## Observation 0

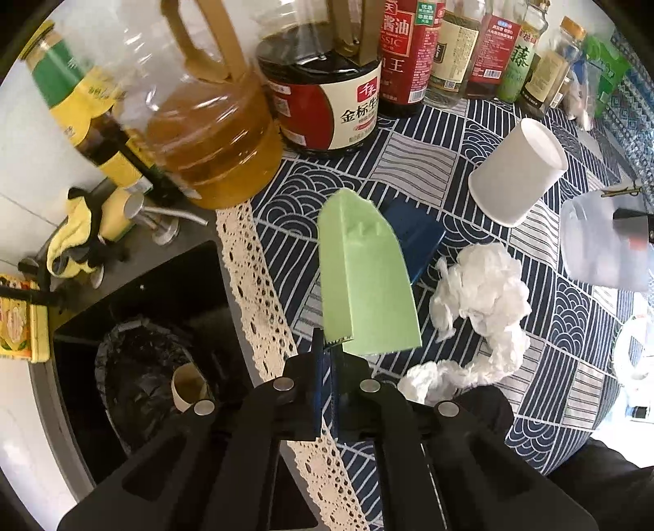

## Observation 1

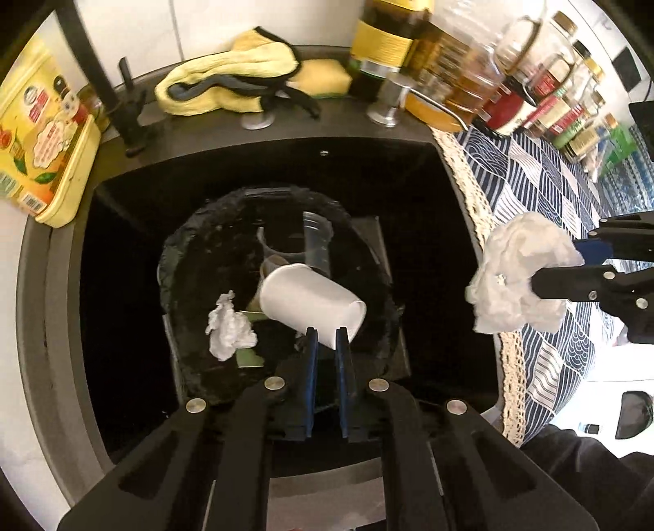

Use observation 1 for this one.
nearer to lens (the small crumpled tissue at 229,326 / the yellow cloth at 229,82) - the yellow cloth
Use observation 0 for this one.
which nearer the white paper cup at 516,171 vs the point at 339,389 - the point at 339,389
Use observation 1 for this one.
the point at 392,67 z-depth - 19.8 cm
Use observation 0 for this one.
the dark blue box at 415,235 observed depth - 18.2 cm
